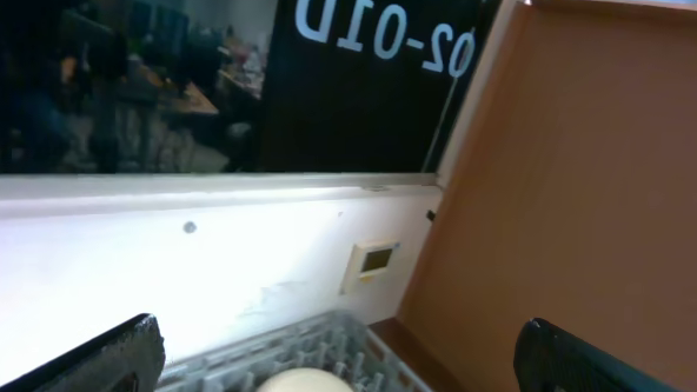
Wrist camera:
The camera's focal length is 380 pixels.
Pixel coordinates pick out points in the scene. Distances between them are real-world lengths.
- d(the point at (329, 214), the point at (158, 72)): 14.4 inches
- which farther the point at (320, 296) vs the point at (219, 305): the point at (320, 296)
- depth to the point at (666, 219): 23.5 inches
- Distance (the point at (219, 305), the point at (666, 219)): 28.8 inches
